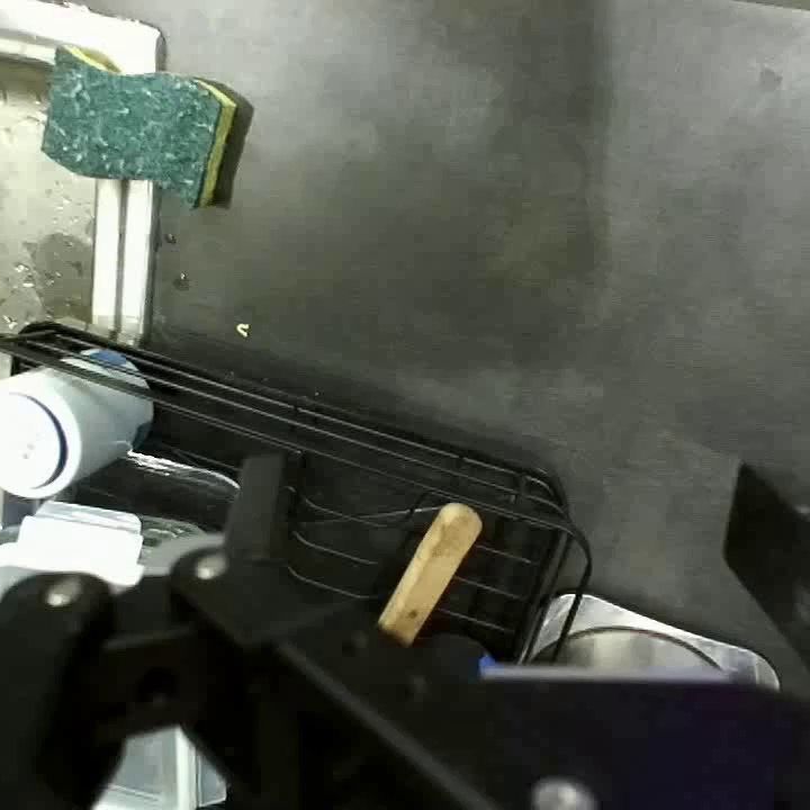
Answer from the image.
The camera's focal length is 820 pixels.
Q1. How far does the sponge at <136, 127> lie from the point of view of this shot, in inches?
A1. ~19.8 in

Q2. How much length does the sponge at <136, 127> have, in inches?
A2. ~4.7 in

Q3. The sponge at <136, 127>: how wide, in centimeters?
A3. ~6.7 cm

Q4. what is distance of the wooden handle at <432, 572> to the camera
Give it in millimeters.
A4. ~504 mm

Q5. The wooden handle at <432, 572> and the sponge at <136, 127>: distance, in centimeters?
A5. ~32.6 cm

